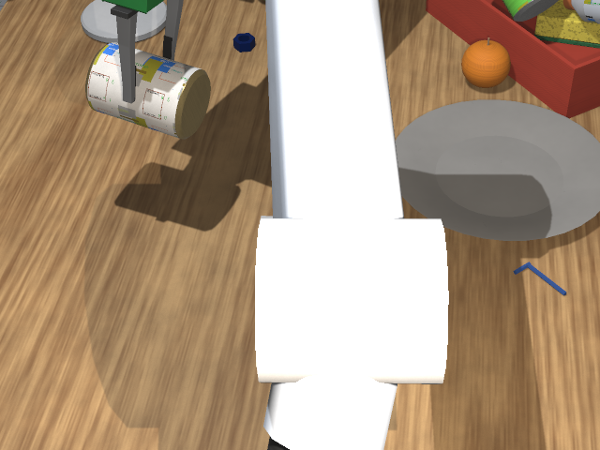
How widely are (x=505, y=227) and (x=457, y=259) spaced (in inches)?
2.66

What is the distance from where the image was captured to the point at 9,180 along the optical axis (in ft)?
4.14

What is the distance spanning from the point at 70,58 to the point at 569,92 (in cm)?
65.5

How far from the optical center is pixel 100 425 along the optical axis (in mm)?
998

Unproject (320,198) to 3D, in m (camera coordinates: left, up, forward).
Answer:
(-0.010, 0.013, 0.520)

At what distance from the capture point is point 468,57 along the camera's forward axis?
1350 millimetres

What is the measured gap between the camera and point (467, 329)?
1.07 meters

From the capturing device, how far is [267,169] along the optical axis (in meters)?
1.27

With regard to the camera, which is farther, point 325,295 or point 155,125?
point 155,125

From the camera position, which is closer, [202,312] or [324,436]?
[324,436]

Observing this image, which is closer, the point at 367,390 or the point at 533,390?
the point at 367,390

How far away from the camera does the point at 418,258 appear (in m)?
0.49

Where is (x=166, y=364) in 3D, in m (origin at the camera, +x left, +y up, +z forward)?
(0.130, -0.136, 1.051)

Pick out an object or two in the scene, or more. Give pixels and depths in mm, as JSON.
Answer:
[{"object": "nut", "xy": [244, 42], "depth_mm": 1444}, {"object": "can", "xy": [157, 94], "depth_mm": 1069}]

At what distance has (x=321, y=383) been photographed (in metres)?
0.50

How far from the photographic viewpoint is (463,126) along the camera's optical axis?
1304 millimetres

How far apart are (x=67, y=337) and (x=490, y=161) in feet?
1.73

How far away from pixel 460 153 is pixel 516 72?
175mm
